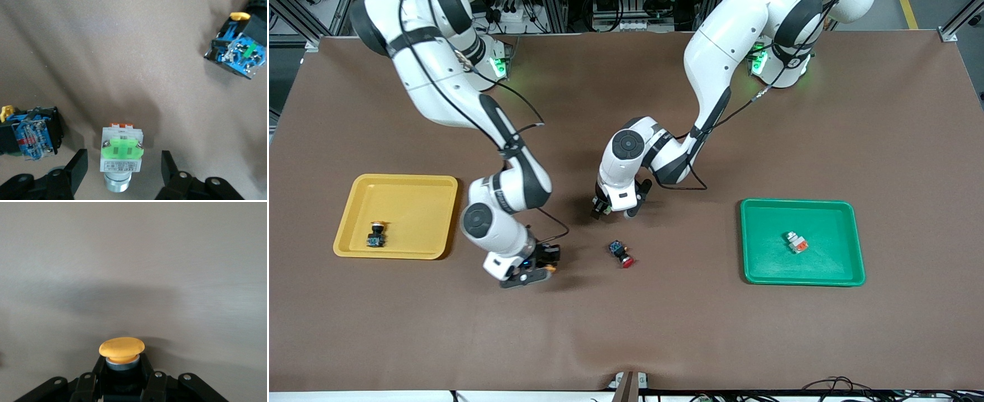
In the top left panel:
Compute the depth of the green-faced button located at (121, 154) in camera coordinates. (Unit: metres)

0.138 m

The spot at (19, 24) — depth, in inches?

4.7 in

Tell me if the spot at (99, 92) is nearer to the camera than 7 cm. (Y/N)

N

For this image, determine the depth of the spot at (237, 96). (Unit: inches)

6.5 in

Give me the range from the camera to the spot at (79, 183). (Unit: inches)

5.3 in

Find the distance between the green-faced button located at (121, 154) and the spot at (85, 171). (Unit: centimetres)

4.2 cm

